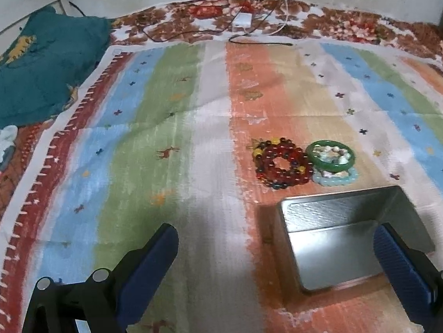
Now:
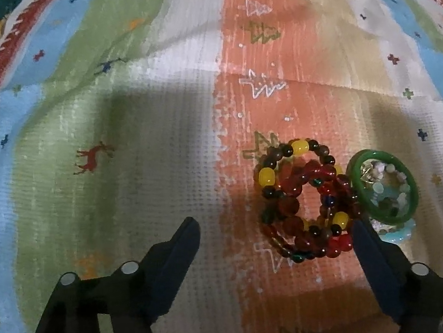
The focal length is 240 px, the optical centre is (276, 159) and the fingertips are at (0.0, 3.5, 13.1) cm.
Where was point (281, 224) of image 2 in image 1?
[267, 173]
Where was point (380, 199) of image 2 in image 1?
[326, 161]
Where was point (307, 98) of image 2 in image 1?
[279, 122]
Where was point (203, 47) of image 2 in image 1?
[220, 105]
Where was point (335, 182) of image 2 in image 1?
[297, 156]
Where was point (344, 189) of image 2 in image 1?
[304, 158]
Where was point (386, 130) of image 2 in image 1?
[333, 131]
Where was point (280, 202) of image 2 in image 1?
[264, 164]
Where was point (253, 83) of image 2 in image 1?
[249, 119]
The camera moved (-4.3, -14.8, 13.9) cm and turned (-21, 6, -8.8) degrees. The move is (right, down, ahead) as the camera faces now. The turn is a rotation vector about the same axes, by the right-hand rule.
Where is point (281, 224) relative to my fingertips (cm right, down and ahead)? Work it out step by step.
In image 1: (267, 173)
Lens distortion: small
Corrected for the turn = (267, 173) rotated by (21, -6, 8.8) degrees = (245, 79)
Shift in y = 79 - 224 = -145 px
Pixels from centre = 79 - 159 = -80 px
Depth = (focal length × move down - pixels from centre × move ahead) / shift = (240 × (-14.8) - (-80) × 13.9) / (-145) = (-3552 - (-1112)) / (-145) = -2440 / (-145) = 16.8 cm
Right of the camera = (x - centre x) × depth / focal length = (281 - 276) × 16.8 / 240 = 0.3 cm
Down from the camera = (y - centre y) × depth / focal length = (224 - 159) × 16.8 / 240 = 4.5 cm
From the fingertips = (right, down, depth) - fingertips = (0.3, 4.5, 16.8) - (0.0, 3.5, 13.1) = (0.3, 1.0, 3.7) cm
If I closed now, would that point be between the fingertips? no
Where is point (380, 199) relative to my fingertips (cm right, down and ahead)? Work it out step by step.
In image 1: (326, 161)
Lens distortion: small
Corrected for the turn = (326, 161) rotated by (21, -6, 8.8) degrees = (308, 77)
Shift in y = 77 - 199 = -122 px
Pixels from centre = 77 - 159 = -82 px
Depth = (focal length × move down - pixels from centre × move ahead) / shift = (240 × (-14.8) - (-82) × 13.9) / (-122) = (-3552 - (-1139.8)) / (-122) = -2412.2 / (-122) = 19.8 cm
Right of the camera ≈ 9.3 cm
Down from the camera ≈ 3.6 cm
From the fingertips = (right, down, depth) - fingertips = (9.3, 3.6, 19.8) - (0.0, 3.5, 13.1) = (9.3, 0.1, 6.7) cm
If I closed now, would that point be between the fingertips? no
